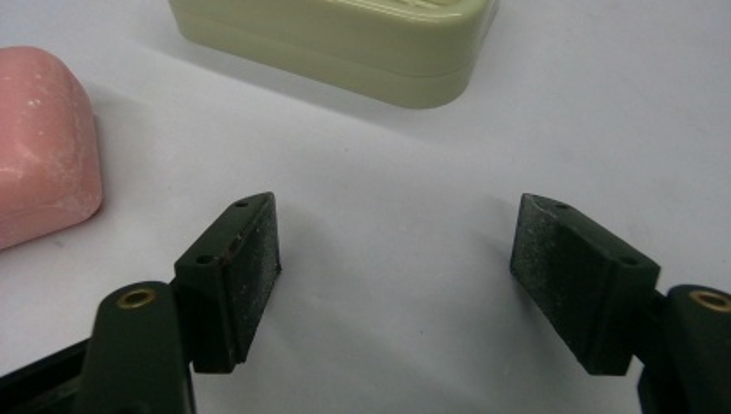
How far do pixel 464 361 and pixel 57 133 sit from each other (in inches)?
4.73

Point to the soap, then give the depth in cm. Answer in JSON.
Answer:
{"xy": [40, 144], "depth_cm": 9.4}

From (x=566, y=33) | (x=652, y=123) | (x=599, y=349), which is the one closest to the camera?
(x=599, y=349)

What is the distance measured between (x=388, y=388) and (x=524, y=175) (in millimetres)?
77

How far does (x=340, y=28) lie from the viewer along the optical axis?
0.116 metres

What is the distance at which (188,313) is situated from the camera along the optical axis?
6.3 centimetres

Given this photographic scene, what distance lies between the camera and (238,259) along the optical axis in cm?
6.8

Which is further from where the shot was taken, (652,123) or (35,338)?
(652,123)

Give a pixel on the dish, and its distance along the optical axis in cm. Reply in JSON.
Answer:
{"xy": [345, 43], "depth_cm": 12.0}

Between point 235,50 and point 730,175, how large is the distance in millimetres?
176

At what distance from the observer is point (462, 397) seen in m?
0.090

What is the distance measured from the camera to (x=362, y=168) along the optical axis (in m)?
0.121

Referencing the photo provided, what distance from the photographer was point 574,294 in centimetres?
7.0

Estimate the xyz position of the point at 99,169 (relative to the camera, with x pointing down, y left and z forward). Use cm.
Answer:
(-1.1, 7.9, 11.0)

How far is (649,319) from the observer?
61 mm

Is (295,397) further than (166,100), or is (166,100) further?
(166,100)

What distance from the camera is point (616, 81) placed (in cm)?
14.0

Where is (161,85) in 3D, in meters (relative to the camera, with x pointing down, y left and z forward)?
(-0.045, 0.075, 0.138)

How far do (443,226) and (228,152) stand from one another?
73 mm
